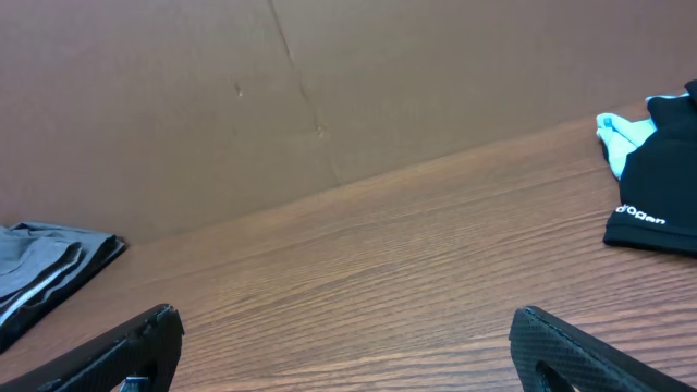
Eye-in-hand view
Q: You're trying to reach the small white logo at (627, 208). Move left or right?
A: right
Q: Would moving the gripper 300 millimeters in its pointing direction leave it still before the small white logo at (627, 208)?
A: no
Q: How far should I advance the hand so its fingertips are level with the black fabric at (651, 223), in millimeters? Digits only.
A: 192
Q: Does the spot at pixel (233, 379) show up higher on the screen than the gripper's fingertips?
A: no
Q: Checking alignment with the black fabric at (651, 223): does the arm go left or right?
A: right
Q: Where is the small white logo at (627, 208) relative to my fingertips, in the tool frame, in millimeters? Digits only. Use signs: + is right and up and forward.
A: [253, -71, 211]
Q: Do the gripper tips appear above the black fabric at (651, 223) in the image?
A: no
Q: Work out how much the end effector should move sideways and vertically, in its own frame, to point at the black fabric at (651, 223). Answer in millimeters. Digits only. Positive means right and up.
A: [261, -76]
